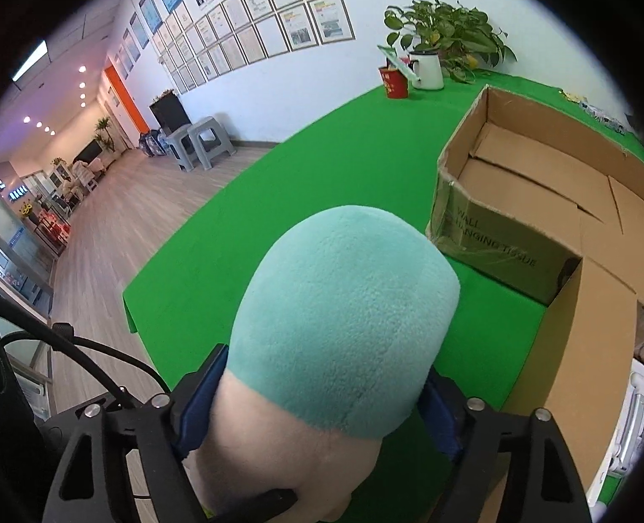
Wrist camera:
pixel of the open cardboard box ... [497, 249]
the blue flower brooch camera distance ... can't see any blue flower brooch
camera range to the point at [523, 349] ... 146 millimeters
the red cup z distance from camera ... 479 millimeters
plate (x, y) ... not found
